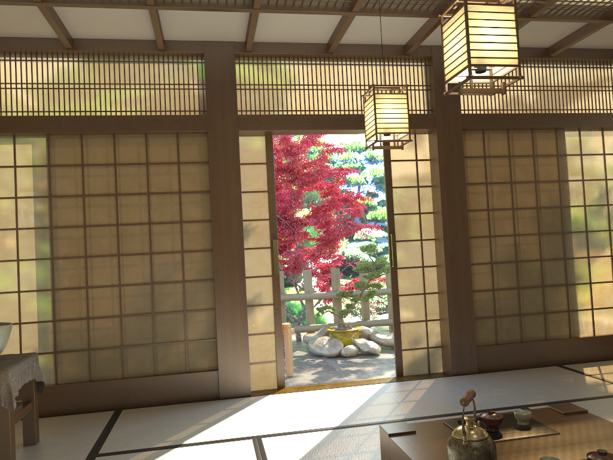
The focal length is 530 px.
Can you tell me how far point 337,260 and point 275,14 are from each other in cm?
522

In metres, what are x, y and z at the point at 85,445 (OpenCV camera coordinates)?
(-1.42, 1.39, 3.41)

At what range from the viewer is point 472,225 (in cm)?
494

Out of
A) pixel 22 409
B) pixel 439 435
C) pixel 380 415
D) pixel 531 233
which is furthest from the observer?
pixel 531 233

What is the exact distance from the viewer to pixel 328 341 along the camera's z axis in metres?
6.51

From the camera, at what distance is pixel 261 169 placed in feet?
15.5

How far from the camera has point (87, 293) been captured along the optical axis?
4299mm

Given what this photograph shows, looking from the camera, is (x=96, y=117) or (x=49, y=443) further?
(x=96, y=117)

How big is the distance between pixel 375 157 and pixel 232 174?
23.7 feet

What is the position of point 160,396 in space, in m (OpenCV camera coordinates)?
(-1.19, 1.36, 4.33)

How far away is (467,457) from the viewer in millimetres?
1829

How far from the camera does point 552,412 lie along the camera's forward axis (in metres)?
2.56

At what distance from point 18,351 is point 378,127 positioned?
3290mm

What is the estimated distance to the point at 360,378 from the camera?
5253 millimetres

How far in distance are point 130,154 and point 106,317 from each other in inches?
53.0

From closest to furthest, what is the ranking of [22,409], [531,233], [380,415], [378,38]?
[22,409] → [380,415] → [378,38] → [531,233]

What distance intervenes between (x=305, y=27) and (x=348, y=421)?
3049mm

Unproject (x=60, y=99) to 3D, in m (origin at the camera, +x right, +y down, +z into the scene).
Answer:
(-2.01, -1.07, 4.34)

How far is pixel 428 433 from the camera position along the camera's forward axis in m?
2.36

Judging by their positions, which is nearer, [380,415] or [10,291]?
[380,415]

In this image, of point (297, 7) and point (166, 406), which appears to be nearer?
point (297, 7)

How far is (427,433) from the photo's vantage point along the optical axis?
2.36 metres

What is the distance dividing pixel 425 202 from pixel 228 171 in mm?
1862
